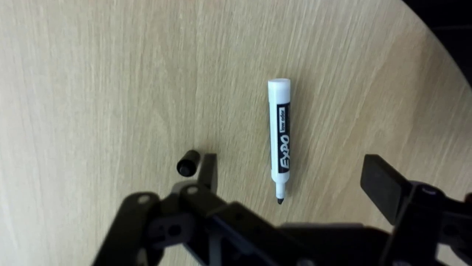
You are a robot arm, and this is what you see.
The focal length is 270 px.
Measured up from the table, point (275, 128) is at 1.8 centimetres.
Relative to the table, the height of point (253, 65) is 0.0 centimetres.
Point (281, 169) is 1.7 centimetres above the table.
